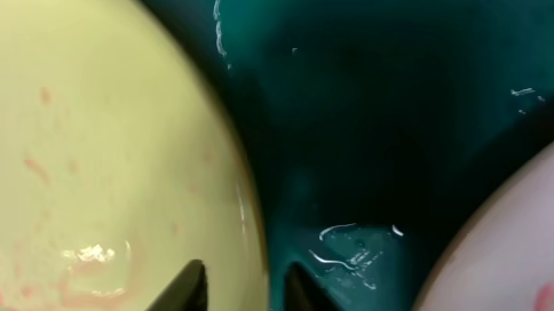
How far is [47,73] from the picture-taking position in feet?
0.399

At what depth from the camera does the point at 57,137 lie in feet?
0.423

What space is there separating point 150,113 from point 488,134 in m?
0.094

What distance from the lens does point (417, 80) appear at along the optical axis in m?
0.095

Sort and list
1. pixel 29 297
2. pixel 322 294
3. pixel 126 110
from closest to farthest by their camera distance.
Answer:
1. pixel 322 294
2. pixel 126 110
3. pixel 29 297

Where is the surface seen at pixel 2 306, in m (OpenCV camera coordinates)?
(-0.129, 0.072, 0.165)

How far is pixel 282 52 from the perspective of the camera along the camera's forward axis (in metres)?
0.101

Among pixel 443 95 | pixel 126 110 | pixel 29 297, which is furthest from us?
pixel 29 297

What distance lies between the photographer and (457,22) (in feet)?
0.291

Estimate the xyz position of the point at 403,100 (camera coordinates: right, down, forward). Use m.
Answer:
(0.032, -0.014, 0.097)

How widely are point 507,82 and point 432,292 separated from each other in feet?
0.173

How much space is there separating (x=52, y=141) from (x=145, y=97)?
47 millimetres

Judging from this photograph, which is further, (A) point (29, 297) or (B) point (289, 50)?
(A) point (29, 297)

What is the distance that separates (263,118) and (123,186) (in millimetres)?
59

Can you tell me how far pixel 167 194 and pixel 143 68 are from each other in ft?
0.139

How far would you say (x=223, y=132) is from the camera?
10.9 centimetres

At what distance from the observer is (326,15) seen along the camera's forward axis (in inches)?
3.77

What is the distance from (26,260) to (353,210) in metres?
0.142

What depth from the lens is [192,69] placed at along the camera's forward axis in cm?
10.8

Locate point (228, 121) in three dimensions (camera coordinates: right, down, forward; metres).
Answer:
(-0.015, -0.010, 0.110)

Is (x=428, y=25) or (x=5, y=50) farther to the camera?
(x=5, y=50)

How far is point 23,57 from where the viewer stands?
122mm
